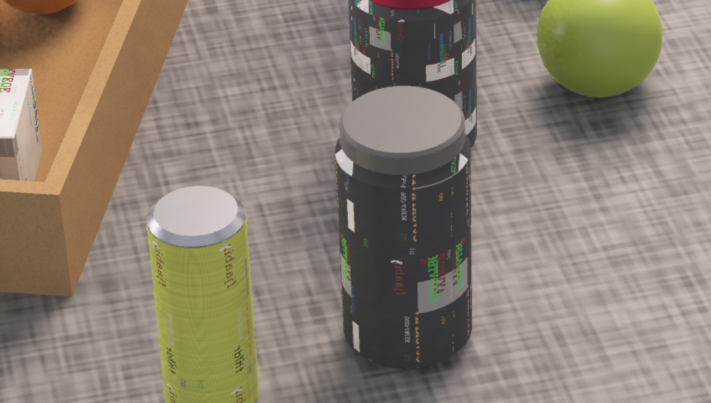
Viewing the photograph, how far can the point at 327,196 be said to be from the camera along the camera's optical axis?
1577 mm

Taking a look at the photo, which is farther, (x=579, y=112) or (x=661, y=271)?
(x=579, y=112)

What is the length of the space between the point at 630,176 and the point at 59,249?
36.4 centimetres

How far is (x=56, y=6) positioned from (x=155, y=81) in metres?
0.100

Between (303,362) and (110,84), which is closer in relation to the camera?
(303,362)

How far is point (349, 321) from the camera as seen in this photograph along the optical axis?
1.438 meters

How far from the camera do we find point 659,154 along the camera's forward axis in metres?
1.603

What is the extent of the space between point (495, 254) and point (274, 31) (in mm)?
296

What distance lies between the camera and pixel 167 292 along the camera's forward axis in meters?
1.350

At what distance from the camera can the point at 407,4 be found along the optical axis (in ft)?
4.987

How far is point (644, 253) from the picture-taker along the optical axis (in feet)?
4.983

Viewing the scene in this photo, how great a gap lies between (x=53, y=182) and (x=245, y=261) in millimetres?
172

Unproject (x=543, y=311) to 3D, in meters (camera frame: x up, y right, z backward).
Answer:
(-0.065, 0.110, -1.477)

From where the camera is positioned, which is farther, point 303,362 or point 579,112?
point 579,112

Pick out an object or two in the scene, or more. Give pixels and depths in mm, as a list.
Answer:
- jar (405, 227): 1373 mm

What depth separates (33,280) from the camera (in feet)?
4.925

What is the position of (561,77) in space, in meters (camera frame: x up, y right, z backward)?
(0.080, 0.133, -1.633)

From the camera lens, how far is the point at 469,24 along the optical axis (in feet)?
5.084
